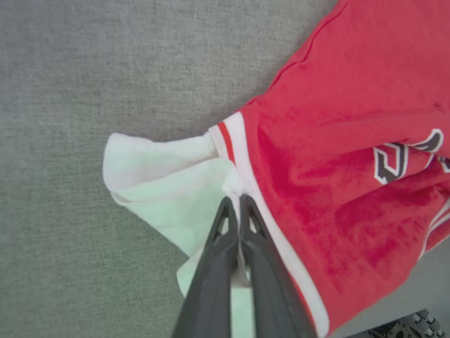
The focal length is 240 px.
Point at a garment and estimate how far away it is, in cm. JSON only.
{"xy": [385, 150], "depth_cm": 13.5}
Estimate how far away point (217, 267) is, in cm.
6.6
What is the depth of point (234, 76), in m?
0.127
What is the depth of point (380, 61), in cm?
14.9
